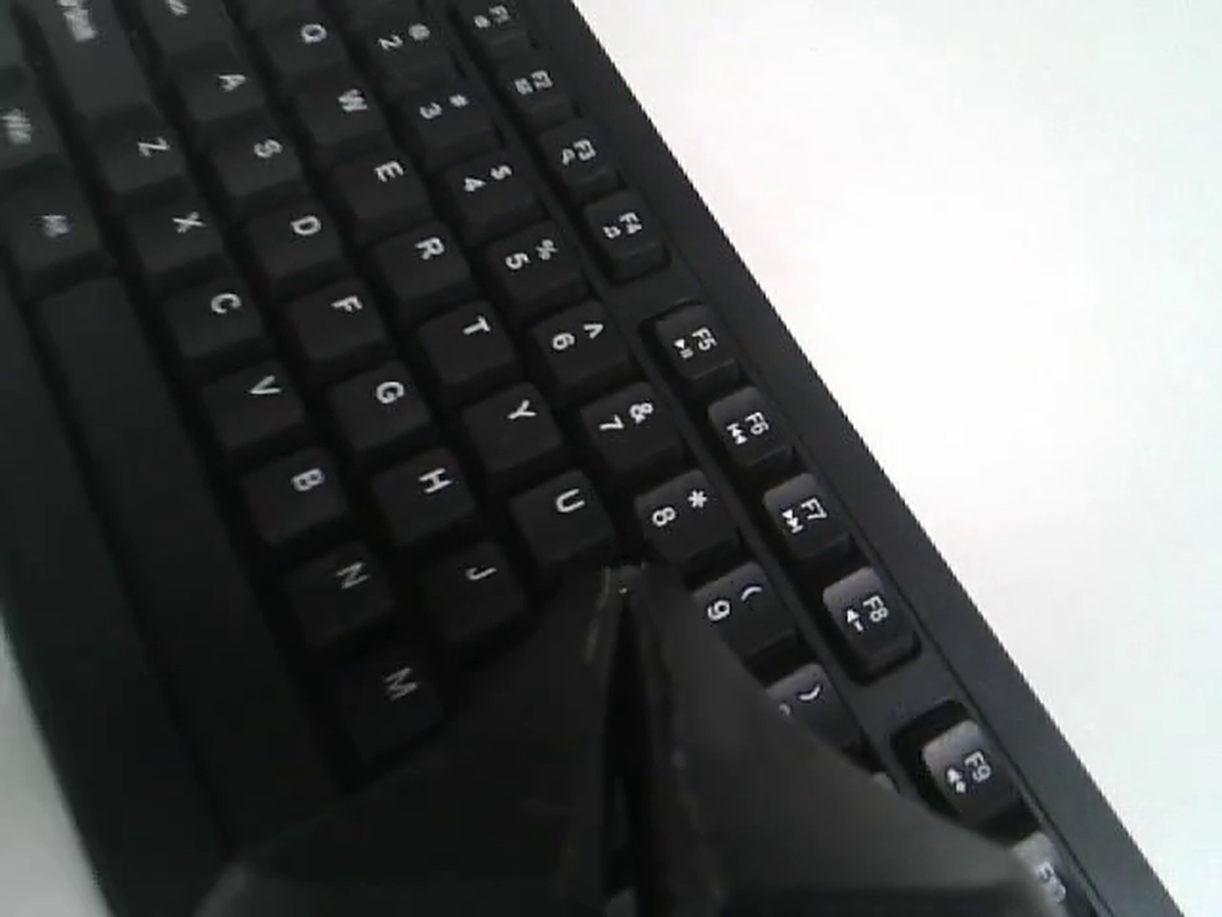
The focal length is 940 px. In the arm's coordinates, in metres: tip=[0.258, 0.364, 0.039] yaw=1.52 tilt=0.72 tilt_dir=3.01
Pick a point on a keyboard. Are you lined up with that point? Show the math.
Keyboard: pixel (388, 339)
Going straight down, the gripper lands at: (599, 702)
Gap right in the picture ≈ -0.039 m
Gap up in the picture ≈ 0.062 m
Picture right, in the arm's axes = (cos(yaw), sin(yaw)) = (cos(1.52), sin(1.52)) = (0.051, 0.999)
Picture up, in the arm's axes = (-sin(yaw), cos(yaw)) = (-0.999, 0.051)
Move = gap right · picture right + gap up · picture up = -0.039 · (0.051, 0.999) + 0.062 · (-0.999, 0.051) = (-0.064, -0.036) m
Target = tip + move = (0.258, 0.364) + (-0.064, -0.036) = (0.194, 0.328) m
Distance to move = √((-0.064)² + (-0.036)²) = 0.073 m
Lined up (within 0.02 m)? 0.073 ≥ 0.02, so no
